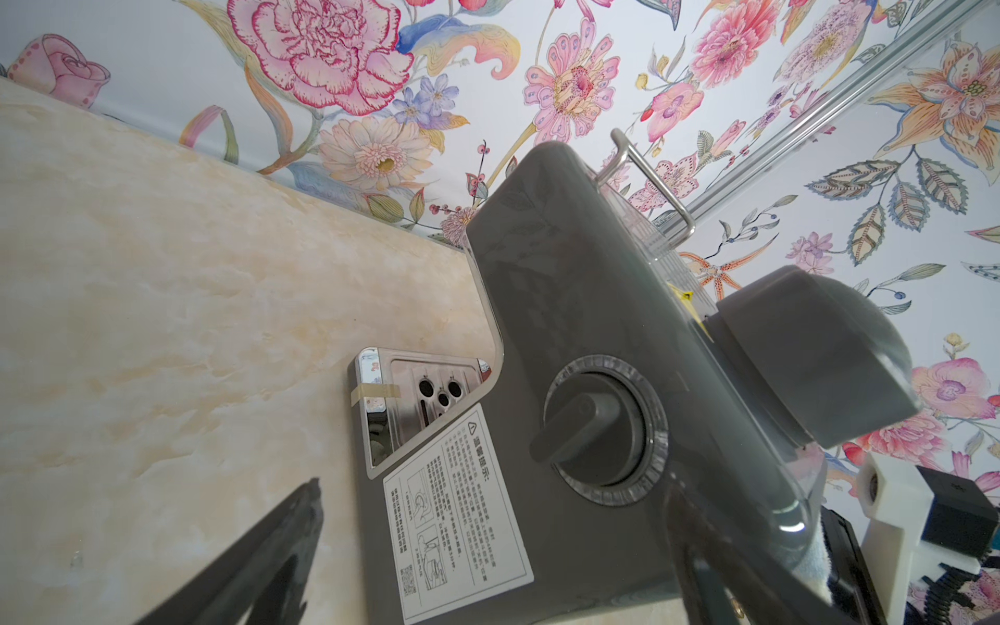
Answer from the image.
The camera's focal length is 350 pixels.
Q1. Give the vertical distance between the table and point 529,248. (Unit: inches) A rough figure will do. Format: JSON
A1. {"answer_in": 9}

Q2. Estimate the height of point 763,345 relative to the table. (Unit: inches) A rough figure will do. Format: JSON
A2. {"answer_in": 11}

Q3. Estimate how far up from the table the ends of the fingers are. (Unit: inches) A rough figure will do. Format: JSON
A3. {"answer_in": 8}

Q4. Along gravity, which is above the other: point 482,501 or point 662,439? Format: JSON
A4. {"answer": "point 662,439"}

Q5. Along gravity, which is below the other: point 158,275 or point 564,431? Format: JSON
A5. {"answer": "point 158,275"}

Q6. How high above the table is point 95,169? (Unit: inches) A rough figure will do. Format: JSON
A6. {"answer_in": 0}

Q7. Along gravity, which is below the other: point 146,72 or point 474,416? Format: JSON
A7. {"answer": "point 146,72"}

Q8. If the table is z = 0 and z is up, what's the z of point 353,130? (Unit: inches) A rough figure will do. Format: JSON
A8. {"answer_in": 3}

